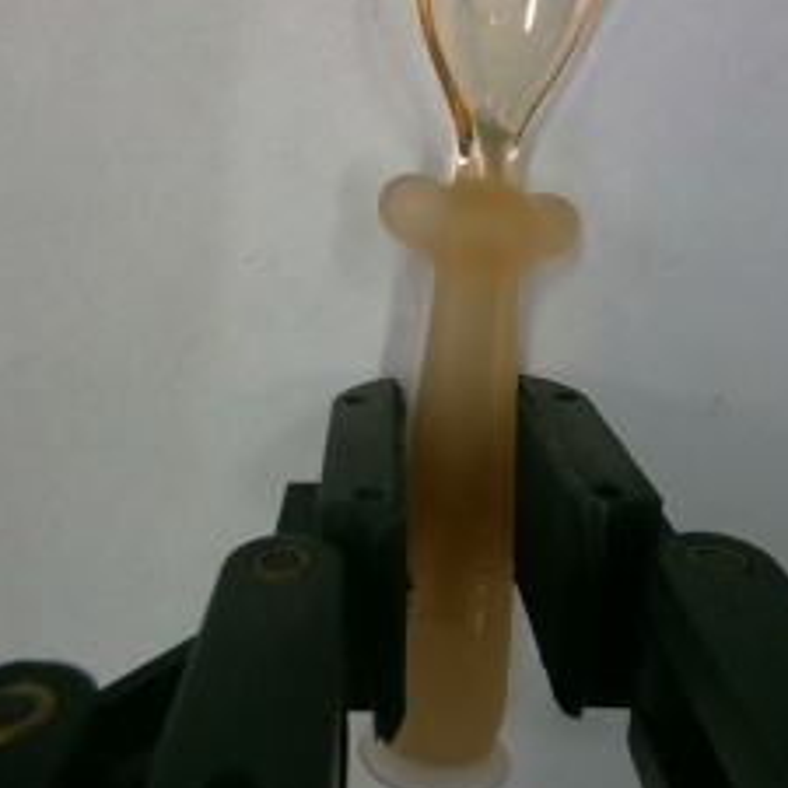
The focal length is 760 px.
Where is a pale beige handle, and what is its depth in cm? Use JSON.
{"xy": [488, 229], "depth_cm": 8.5}
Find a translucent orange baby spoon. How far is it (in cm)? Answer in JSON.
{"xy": [509, 15], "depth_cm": 8.5}
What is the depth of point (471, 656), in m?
0.089
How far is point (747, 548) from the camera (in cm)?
7.0
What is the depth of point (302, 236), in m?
0.107
